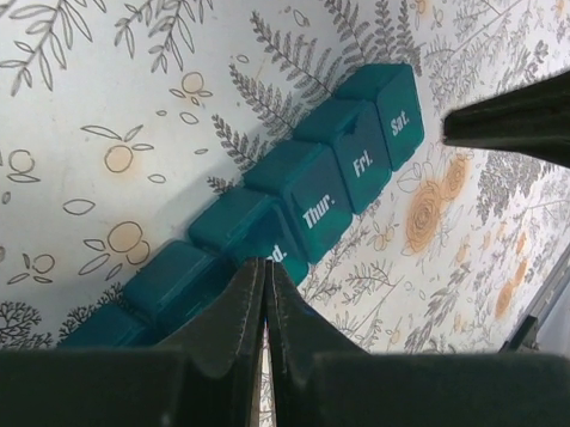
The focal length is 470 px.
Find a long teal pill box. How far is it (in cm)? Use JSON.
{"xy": [386, 84], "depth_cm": 18.3}
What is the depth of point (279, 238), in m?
0.157
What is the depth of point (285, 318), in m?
0.093
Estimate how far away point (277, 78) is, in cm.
17.2
